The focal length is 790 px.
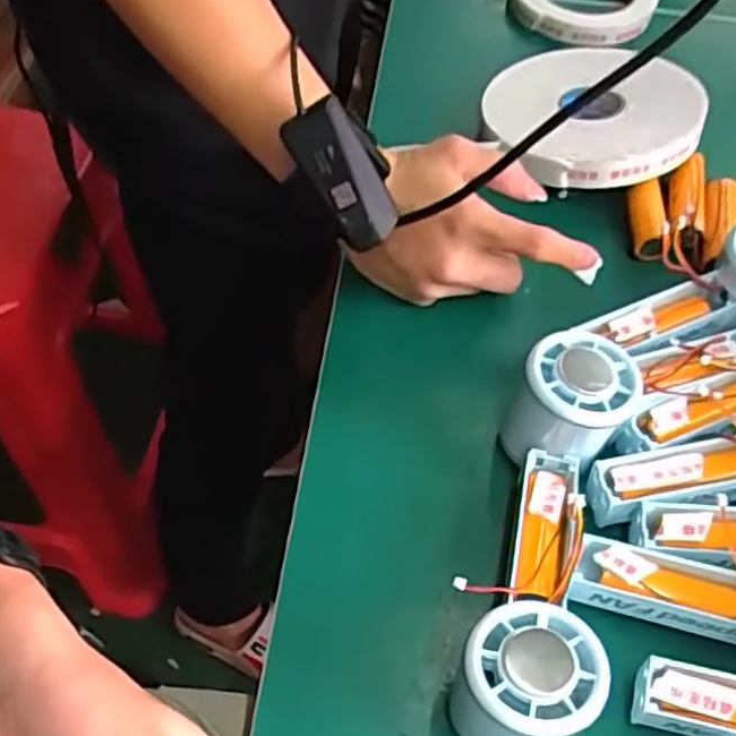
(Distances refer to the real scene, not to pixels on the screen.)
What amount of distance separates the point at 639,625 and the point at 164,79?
46.3 cm

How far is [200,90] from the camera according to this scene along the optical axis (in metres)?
0.434

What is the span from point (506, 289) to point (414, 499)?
13.8 centimetres

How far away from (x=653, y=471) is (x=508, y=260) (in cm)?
15.1

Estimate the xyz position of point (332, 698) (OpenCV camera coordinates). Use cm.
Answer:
(-1.7, 16.0, 35.6)

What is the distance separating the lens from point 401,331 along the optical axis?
49.1cm

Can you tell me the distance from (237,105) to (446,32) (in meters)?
0.307

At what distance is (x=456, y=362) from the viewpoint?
1.569 feet

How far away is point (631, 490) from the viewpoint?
387 millimetres

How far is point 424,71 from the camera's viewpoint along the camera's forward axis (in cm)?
65.4

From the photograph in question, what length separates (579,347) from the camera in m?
0.403

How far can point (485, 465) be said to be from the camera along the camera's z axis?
17.06 inches

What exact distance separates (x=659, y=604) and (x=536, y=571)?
59mm

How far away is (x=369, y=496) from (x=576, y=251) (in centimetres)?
17.4

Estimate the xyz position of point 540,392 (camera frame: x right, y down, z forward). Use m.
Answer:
(0.083, 0.016, 0.388)

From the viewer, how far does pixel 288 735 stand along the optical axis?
0.343m

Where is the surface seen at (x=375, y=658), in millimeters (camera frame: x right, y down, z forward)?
(4, 145, 370)

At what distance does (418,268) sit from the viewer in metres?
0.465
